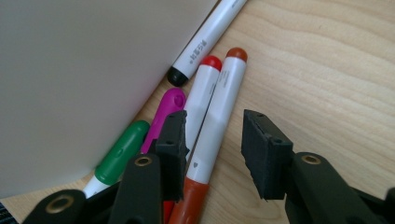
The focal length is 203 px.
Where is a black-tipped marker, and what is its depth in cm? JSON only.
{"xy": [205, 41], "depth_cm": 13.6}
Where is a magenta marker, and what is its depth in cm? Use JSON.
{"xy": [166, 108], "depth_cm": 12.9}
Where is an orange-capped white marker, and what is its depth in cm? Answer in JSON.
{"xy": [226, 96], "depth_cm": 12.6}
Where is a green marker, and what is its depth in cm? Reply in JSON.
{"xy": [120, 152], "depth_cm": 13.1}
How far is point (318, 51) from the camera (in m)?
0.134
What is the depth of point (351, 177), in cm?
11.7
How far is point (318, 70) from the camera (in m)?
0.132
